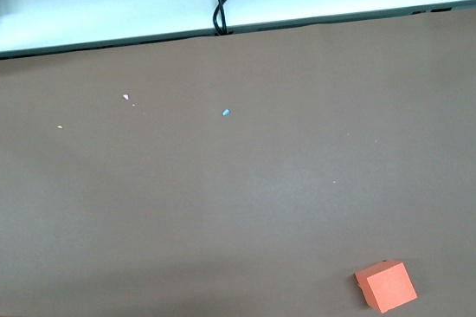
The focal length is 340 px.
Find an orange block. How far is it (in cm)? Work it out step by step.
Position in the image: (386, 286)
Edge pixels: (363, 295), (408, 275)
Apparent span = √((408 - 363)² + (295 - 275)²) = 49 px
True span ≈ 7.8 cm
Distance from the camera = focal length × true span / apparent span = 340 × 7.8 / 49 = 54.1 cm
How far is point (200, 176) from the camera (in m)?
0.575
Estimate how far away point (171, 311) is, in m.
0.565
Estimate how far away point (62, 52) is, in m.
0.592
